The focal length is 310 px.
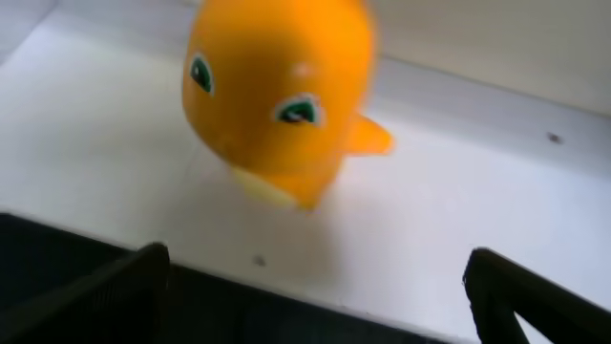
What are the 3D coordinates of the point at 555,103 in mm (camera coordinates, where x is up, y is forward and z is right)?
(57, 251, 210)

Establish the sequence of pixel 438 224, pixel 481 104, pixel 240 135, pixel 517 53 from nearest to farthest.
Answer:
pixel 240 135 < pixel 438 224 < pixel 517 53 < pixel 481 104

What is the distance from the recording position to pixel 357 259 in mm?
187

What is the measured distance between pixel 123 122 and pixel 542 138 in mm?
310

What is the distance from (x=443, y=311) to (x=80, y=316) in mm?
181

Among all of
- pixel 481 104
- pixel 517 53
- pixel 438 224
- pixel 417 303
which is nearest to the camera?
pixel 417 303

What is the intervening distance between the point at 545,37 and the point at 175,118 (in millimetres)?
258

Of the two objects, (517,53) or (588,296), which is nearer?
(588,296)

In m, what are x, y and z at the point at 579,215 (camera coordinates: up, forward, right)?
(-0.030, 0.212, 0.194)

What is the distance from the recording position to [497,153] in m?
0.226

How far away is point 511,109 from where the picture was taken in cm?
24.5

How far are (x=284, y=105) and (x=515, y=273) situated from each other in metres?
0.085

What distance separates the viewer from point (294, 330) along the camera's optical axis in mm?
170

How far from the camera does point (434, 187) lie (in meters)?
0.210

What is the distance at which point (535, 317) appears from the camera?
0.069 meters

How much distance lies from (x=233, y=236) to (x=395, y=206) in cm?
10.5

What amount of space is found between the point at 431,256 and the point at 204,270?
137 mm

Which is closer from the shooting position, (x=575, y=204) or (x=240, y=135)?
(x=240, y=135)

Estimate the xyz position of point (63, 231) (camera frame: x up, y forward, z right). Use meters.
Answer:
(-0.035, 0.182, -0.140)

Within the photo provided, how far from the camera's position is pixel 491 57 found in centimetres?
22.9

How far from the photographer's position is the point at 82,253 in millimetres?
178

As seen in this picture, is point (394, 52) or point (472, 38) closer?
point (472, 38)

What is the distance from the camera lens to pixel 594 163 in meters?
0.231
